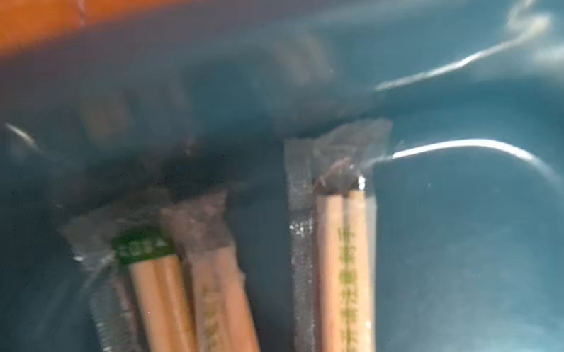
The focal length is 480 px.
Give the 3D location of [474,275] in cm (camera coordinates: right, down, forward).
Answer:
(4.6, 2.2, 10.6)

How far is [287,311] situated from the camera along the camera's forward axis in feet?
0.363

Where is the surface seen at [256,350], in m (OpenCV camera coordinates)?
(-0.005, 0.037, 0.107)

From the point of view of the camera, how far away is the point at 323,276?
10.8 centimetres

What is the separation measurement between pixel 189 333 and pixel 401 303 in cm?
4.9

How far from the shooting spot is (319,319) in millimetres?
110

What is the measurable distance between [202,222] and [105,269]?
2.4cm

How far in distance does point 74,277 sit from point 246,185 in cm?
4.3

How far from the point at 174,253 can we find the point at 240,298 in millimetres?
17

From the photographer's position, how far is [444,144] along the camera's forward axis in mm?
107

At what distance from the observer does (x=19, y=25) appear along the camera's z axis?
0.397 feet

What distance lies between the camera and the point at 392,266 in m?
0.108

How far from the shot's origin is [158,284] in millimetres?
109

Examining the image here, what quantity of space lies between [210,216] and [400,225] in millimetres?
43

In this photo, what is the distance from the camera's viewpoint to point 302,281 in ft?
0.362

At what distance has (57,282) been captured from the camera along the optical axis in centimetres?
11.5

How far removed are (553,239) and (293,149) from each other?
65 millimetres

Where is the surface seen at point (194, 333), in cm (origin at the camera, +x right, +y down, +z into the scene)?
(-1.9, 3.3, 10.8)
